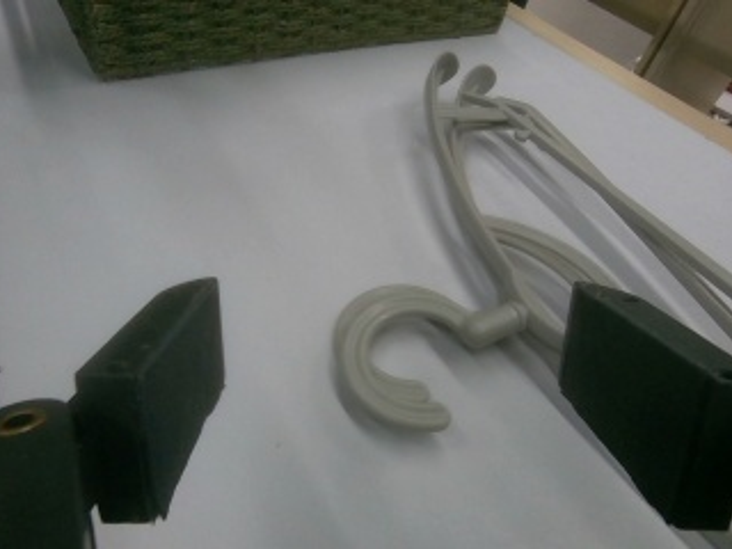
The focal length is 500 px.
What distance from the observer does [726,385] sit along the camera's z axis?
6.7 cm

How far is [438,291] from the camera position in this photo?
24.9 cm

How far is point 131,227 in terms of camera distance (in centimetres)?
24.5

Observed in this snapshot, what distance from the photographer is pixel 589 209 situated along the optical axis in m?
0.318

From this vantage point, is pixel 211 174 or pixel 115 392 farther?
pixel 211 174

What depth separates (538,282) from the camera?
0.265 metres

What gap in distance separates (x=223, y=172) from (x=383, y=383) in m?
0.159

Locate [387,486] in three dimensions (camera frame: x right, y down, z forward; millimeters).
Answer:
(8, 77, 180)

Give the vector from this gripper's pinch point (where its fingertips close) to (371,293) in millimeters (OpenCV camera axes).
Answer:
(-2, 3, 123)

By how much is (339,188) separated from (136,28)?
0.574ft

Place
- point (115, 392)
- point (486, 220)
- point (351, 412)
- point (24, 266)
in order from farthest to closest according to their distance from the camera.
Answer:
point (486, 220) > point (24, 266) > point (351, 412) > point (115, 392)

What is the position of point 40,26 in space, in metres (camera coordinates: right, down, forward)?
(-0.245, -0.187, 0.362)

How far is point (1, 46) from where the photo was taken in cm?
33.6

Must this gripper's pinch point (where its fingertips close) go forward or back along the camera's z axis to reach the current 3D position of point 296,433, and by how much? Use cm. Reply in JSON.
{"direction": "forward", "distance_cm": 7.6}

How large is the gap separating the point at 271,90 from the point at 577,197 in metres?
0.222

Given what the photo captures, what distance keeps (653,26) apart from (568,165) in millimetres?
1521

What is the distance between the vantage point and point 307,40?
388mm

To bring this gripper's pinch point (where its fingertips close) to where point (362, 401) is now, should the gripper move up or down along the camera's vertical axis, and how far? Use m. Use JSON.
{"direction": "down", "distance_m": 0.043}

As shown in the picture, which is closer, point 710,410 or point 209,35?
point 710,410

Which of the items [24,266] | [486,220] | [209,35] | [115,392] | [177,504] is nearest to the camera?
[115,392]

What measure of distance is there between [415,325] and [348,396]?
0.049 m

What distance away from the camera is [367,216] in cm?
27.9

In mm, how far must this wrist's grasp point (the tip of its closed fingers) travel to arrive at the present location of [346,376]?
95

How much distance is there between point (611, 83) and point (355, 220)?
321 mm

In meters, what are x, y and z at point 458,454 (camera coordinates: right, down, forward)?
(0.036, 0.069, 0.193)

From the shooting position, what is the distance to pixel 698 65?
158.5 centimetres

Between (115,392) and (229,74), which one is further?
(229,74)
